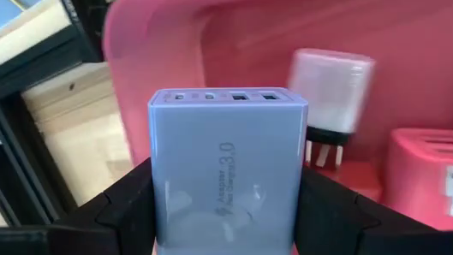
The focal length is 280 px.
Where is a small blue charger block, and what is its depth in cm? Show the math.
Position in the image: (229, 132)
Edge pixels: (153, 177), (300, 177)
Apparent size = 300 - 153 = 147 px
Physical size ≈ 4.3 cm
Distance from the camera = focal length × physical size / apparent size = 280 × 4.3 / 147 = 8.2 cm
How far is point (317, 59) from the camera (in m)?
0.110
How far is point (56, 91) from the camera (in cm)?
19.6
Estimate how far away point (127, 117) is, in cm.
10.8
